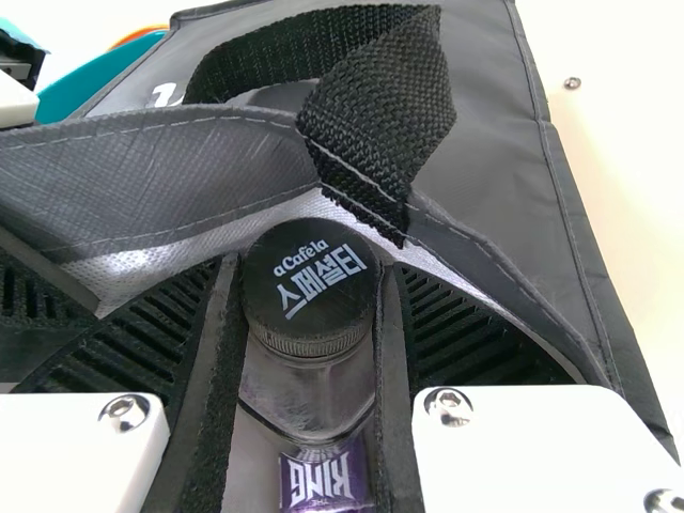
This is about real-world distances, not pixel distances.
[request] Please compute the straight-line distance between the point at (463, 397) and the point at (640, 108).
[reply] 35.3 cm.
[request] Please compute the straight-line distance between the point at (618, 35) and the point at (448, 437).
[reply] 41.9 cm.
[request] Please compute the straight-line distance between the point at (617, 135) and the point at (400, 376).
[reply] 32.7 cm.
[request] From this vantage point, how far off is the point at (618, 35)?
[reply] 35.0 cm.
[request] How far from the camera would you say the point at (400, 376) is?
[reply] 7.8 cm.
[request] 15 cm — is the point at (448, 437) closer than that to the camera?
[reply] Yes.
